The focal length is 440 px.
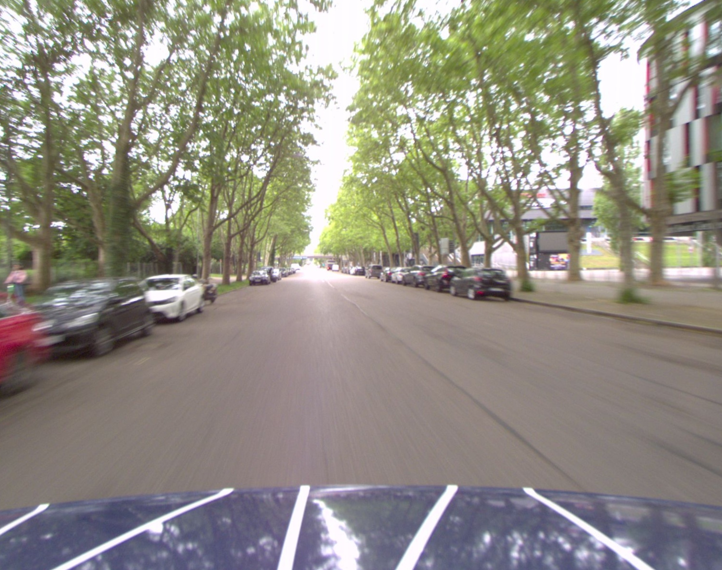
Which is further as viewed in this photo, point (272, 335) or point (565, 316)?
point (565, 316)

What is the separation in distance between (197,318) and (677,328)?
14.0 meters

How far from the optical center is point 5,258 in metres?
18.3

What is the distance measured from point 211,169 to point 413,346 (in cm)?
1984

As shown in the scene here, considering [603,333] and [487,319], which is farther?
[487,319]

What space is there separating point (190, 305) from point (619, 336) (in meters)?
12.1

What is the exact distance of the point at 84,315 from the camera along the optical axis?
7.53 meters

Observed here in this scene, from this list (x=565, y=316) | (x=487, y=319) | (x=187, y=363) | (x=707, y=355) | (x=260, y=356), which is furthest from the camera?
(x=565, y=316)

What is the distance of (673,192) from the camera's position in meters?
25.6

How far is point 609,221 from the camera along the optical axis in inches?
2470

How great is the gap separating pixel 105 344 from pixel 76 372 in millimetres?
796

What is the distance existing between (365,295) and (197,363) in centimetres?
1781

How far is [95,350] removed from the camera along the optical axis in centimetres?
745

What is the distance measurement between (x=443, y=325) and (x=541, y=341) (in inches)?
120

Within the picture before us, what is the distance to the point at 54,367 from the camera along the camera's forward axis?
7482mm

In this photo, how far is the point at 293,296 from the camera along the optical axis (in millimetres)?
23362

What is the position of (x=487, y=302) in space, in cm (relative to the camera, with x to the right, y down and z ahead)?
(591, 81, 2221)

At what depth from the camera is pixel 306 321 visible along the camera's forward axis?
13.9 meters

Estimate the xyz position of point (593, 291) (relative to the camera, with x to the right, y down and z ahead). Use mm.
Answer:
(12435, 291, 25862)

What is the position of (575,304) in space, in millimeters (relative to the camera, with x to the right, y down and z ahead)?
(8542, 774, 19208)

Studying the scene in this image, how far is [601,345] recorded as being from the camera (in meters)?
10.4

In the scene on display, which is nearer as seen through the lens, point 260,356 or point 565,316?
point 260,356

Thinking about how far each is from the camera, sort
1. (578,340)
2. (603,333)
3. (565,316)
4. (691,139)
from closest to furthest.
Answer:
(578,340) → (603,333) → (565,316) → (691,139)
